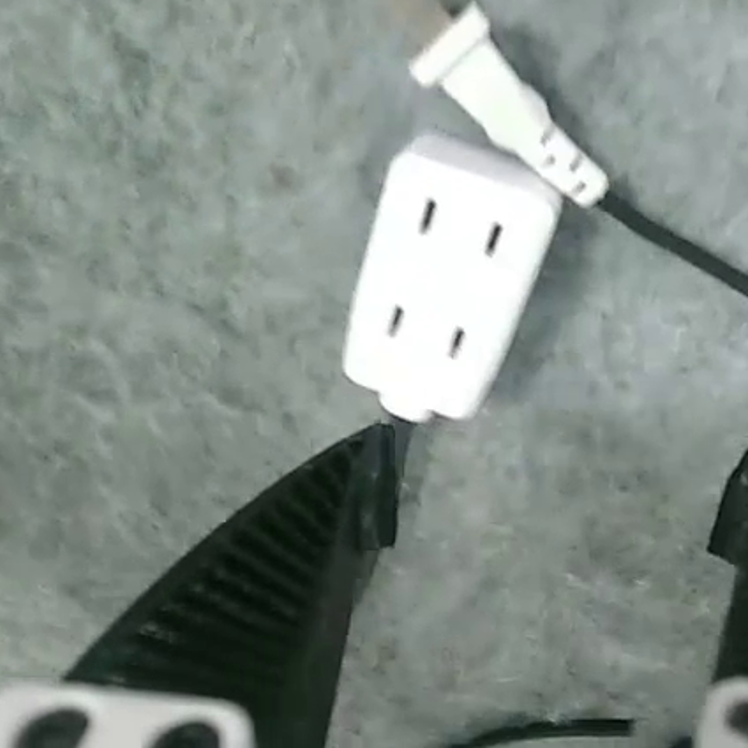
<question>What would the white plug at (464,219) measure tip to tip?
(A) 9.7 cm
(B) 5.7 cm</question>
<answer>B</answer>
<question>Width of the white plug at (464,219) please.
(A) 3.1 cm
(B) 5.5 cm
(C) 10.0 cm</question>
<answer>A</answer>
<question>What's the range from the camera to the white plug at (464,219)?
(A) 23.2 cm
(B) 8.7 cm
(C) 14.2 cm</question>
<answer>C</answer>
